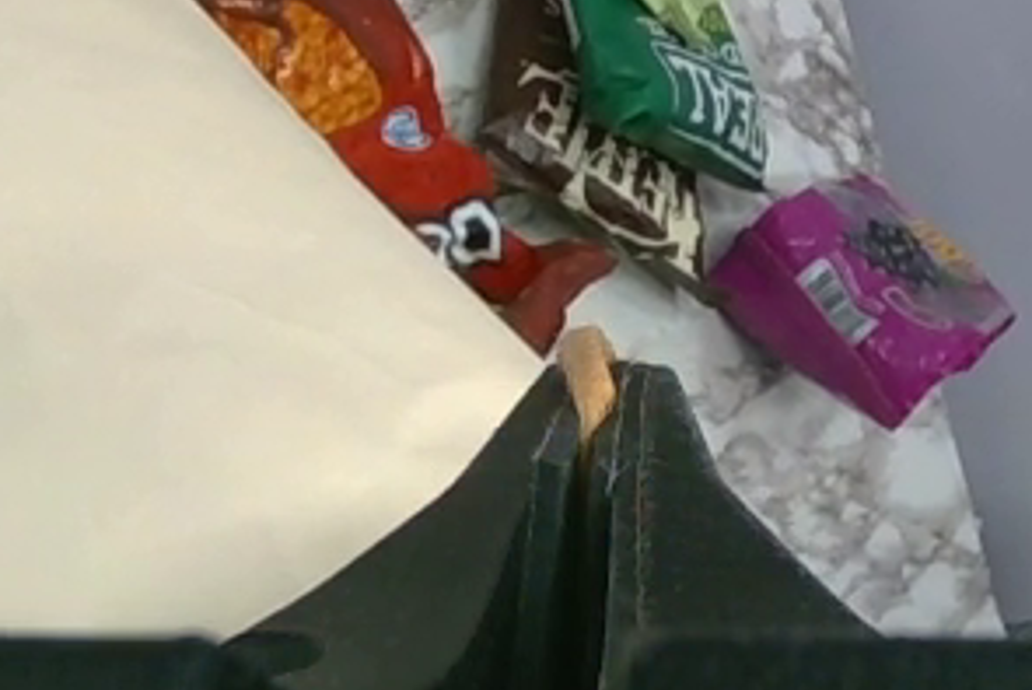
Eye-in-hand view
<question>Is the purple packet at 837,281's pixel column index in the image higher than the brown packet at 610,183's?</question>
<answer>yes</answer>
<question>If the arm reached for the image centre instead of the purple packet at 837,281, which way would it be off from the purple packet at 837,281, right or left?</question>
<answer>left</answer>
